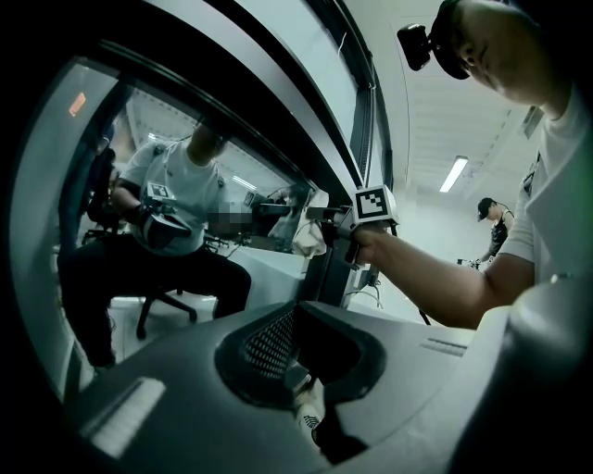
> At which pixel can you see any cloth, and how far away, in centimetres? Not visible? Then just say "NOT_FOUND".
column 311, row 240, 35.9 cm
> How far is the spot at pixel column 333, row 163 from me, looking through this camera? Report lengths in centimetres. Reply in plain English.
The depth is 30.9 cm.
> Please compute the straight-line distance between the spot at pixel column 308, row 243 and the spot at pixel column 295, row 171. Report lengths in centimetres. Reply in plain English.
Approximately 19.5 cm.
